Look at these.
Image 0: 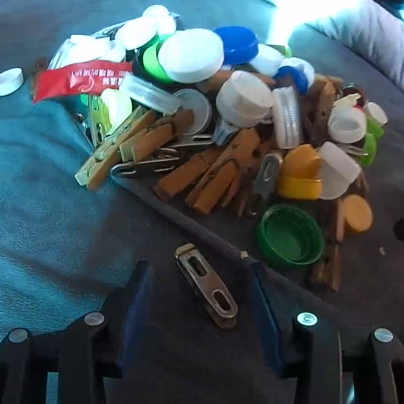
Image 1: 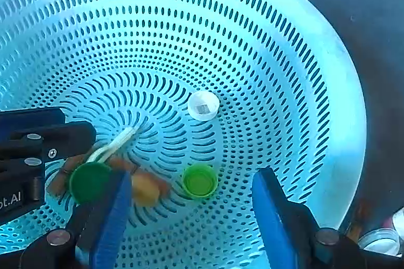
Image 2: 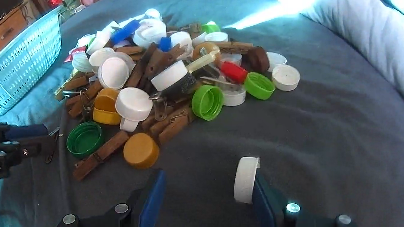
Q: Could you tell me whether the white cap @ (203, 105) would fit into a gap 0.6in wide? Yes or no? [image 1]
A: No.
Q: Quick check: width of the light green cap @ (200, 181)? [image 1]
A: 1.2in, roughly.
